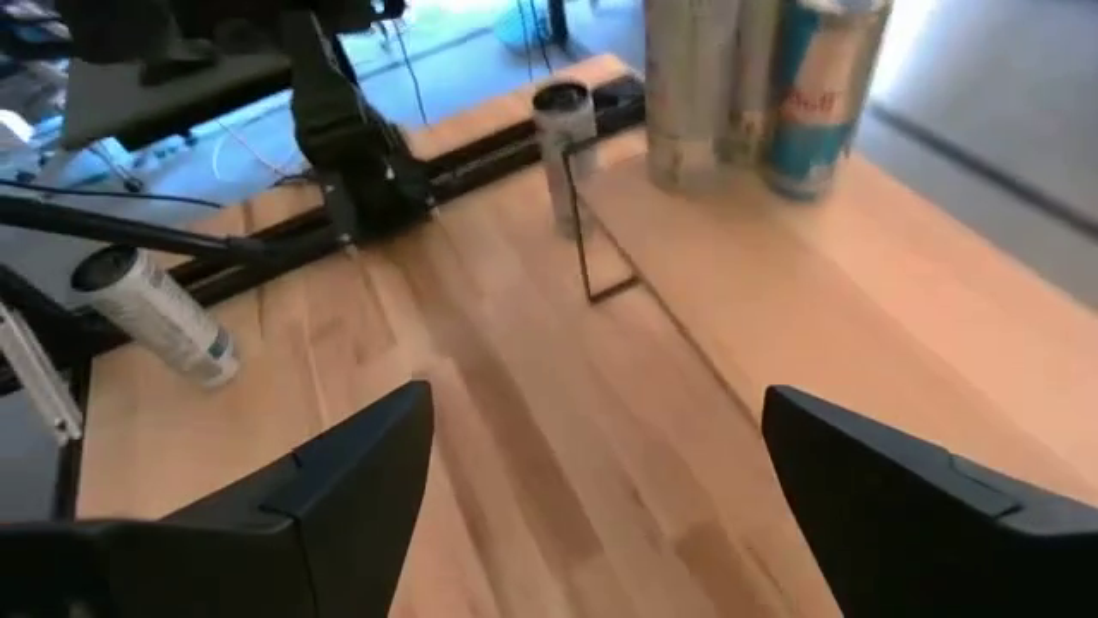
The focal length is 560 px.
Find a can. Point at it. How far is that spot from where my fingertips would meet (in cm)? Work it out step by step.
Where the fingertips would meet: at (614, 403), depth ≈ 10.9 cm
Can: at (127, 289), depth ≈ 45.1 cm
Ahead = object depth - fingertip depth = 45.1 - 10.9 = 34.2 cm
Right of the fingertips ≈ -36.5 cm
Down from the fingertips ≈ -3.4 cm
Total distance = √(ahead² + right² + down²) = √(34.2² + (-36.5)² + (-3.4)²) = 50.1 cm
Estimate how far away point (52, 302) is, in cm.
57.0
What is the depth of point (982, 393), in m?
0.290
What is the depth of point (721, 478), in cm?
43.1
